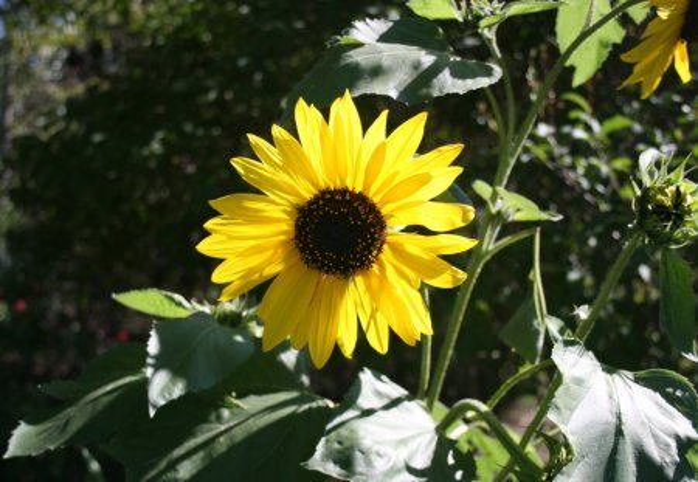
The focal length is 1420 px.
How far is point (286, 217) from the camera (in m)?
0.52
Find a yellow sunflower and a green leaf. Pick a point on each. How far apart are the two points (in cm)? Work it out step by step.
Yellow sunflower: pixel (340, 230), depth ≈ 52.1 cm
Green leaf: pixel (393, 72), depth ≈ 51.6 cm
Offset in the image plane ≈ 6.1 cm
Depth offset = 52.1 - 51.6 = 0.5 cm
Total distance = √(offset in the image plane² + depth offset²) = √(6.1² + 0.5²) = 6.1 cm
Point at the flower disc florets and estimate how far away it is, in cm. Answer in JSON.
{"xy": [338, 231], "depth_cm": 52.1}
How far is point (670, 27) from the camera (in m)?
0.54
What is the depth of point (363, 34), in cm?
53.5
